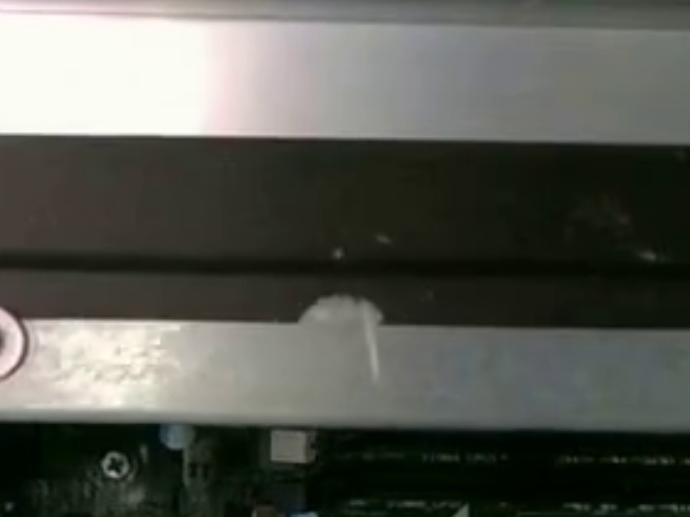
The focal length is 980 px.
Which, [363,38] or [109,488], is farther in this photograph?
[363,38]

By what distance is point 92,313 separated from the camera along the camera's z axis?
67mm

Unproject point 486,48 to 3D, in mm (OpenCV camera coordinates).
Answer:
(35, -53, 241)

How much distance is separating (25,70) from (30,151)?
0.660 feet

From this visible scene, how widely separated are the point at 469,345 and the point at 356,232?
0.034 ft

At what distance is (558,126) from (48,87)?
0.127 metres

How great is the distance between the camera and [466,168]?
6.2 centimetres

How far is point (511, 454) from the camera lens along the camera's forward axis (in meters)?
0.209

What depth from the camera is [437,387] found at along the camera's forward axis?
0.064 m

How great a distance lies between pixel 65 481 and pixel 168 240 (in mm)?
175

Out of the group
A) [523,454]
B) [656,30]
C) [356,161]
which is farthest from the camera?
[656,30]

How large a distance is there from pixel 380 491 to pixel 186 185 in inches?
6.16

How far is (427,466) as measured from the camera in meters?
0.210

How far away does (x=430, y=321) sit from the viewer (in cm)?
6.4

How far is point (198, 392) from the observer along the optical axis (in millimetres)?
66

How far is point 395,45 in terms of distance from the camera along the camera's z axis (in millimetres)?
244

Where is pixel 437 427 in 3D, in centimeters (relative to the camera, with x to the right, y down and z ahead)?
(0.6, 1.1, 6.4)

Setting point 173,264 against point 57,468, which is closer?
point 173,264

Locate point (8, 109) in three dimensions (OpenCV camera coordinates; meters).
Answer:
(-0.081, -0.037, 0.256)

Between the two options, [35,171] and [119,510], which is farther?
[119,510]

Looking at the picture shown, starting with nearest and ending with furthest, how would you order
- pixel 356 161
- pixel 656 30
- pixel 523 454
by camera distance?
pixel 356 161, pixel 523 454, pixel 656 30

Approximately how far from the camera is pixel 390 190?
2.47 inches

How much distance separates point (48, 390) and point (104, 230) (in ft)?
0.037
